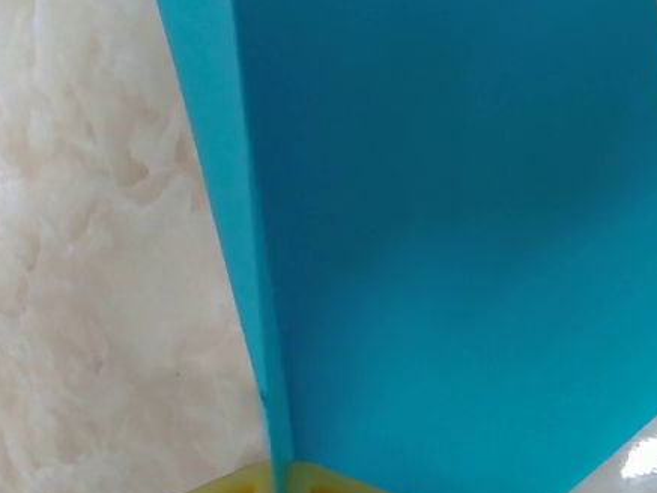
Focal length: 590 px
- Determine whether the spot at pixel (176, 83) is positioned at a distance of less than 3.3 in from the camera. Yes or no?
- no
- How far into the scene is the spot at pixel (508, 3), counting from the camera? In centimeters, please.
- 10 cm
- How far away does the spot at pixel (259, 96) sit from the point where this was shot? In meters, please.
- 0.13 m
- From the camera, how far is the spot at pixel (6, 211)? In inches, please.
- 8 in
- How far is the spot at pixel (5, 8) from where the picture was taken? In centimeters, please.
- 16 cm
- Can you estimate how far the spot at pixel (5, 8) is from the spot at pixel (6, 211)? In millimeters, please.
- 71 mm
